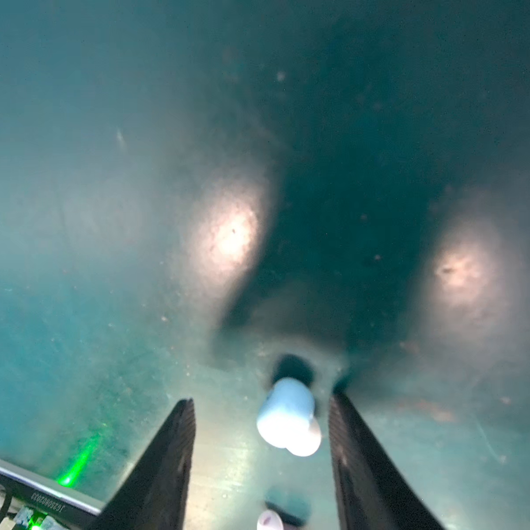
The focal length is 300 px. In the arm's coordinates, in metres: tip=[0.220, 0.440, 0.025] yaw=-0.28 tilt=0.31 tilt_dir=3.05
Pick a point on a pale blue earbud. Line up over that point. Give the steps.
Pale blue earbud: at (288, 416)
Where the gripper would land: (255, 410)
Offset right in the picture ~ 0.011 m
Offset up in the picture ~ 0.008 m (measured parallel to the ground, though from here the point appears below the landing spot)
Picture right, in the arm's axes = (cos(yaw), sin(yaw)) = (cos(-0.28), sin(-0.28)) = (0.961, -0.276)
Picture up, in the arm's axes = (-sin(yaw), cos(yaw)) = (0.276, 0.961)
Move = offset right * picture right + offset up * picture up = 0.011 * (0.961, -0.276) + 0.008 * (0.276, 0.961) = (0.013, 0.005) m
New position = tip + move = (0.220, 0.440) + (0.013, 0.005) = (0.233, 0.445) m
Distance to move = sqrt(0.013**2 + 0.005**2) = 0.014 m
Lined up before moving (within 0.02 m)? 0.014 < 0.02, so yes
